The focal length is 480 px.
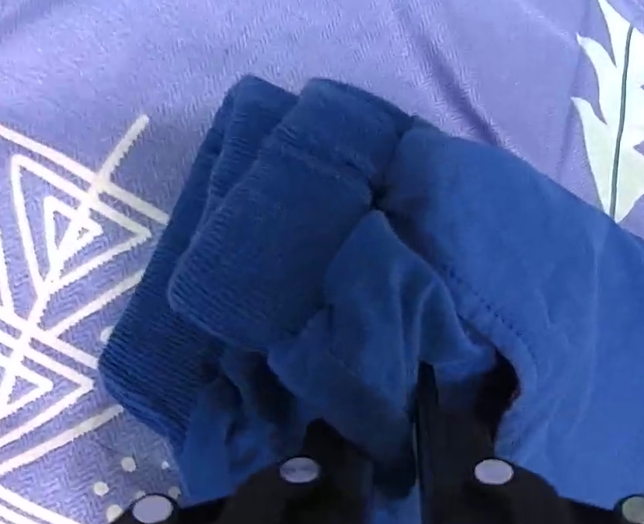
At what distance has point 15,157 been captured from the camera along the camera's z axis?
132 mm

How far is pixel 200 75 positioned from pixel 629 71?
0.26 metres

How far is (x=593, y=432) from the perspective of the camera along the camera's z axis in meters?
0.15

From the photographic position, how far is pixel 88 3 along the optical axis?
0.15 meters

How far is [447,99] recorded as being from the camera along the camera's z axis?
7.50 inches

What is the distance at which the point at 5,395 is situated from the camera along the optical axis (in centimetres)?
12.1

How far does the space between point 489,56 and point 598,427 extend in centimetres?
17.2

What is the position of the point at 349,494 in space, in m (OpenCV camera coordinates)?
(0.004, 0.041, 0.077)

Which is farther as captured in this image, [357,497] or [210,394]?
[210,394]

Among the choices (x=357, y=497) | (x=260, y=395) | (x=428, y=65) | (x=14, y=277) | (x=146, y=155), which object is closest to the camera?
(x=357, y=497)

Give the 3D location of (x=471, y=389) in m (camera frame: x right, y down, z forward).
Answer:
(0.036, 0.032, 0.111)

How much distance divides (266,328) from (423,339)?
3.6cm

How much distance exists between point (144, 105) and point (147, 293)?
0.222 feet

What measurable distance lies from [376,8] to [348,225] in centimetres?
12.3

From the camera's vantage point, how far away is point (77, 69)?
0.14 meters

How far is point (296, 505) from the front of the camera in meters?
0.07

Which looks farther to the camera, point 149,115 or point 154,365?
point 149,115

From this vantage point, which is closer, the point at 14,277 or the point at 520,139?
the point at 14,277

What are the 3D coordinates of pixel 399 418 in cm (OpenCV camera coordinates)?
(1.6, 3.4, 9.9)

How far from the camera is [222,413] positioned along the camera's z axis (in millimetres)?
113

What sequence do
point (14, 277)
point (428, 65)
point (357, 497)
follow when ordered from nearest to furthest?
point (357, 497)
point (14, 277)
point (428, 65)

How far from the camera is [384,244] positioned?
11.1 cm

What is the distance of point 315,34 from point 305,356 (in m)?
0.13
